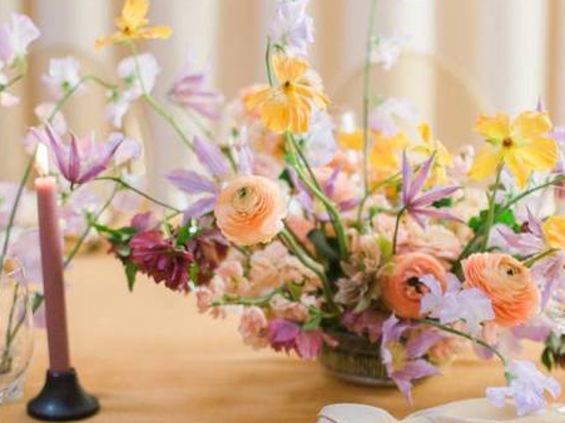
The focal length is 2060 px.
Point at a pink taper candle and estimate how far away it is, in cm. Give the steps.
Position in the image: (53, 267)
Edges: (40, 144), (60, 372)
Apparent size = √((60 - 40)² + (372 - 144)²) = 229 px
Actual size ≈ 21.0 cm
Distance from the camera = focal length × actual size / apparent size = 2060 × 21.0 / 229 = 188.9 cm
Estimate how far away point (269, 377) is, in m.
1.998
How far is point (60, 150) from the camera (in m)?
1.836
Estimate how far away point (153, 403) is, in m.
1.914
